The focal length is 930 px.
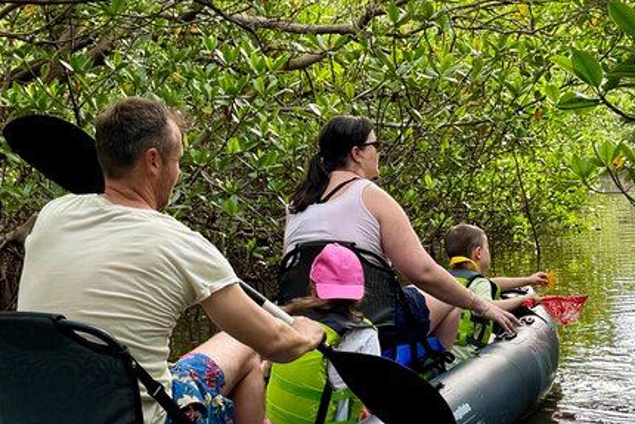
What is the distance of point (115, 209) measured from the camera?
2.49 meters

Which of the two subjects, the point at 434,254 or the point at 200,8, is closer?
the point at 200,8

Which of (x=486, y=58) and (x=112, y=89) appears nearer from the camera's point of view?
(x=112, y=89)

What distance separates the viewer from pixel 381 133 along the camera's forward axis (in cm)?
807

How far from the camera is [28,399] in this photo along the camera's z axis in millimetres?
2335

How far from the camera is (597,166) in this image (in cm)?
322

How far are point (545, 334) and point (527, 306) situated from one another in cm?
27

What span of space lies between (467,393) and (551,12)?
5.67 m

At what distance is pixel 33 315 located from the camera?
2.23 m

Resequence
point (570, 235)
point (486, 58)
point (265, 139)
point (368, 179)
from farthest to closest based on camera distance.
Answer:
1. point (570, 235)
2. point (486, 58)
3. point (265, 139)
4. point (368, 179)

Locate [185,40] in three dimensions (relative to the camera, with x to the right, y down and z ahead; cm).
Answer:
(-95, -123, 677)

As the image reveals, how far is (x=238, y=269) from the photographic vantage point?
9829 millimetres

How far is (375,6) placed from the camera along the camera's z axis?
6657mm

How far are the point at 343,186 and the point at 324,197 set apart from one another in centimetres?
10

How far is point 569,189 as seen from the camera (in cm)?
1623

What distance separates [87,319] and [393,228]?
186 centimetres

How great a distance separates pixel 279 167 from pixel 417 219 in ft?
13.2

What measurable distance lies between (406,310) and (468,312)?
0.96 metres

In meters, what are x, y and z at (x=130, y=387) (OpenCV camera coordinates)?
(-0.46, 0.43, 2.27)

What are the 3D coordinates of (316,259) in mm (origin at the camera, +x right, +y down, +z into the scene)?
(-3, 179, 3529)

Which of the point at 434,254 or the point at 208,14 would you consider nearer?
the point at 208,14

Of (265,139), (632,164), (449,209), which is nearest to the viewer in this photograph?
(632,164)

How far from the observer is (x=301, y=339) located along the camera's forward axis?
2741 mm
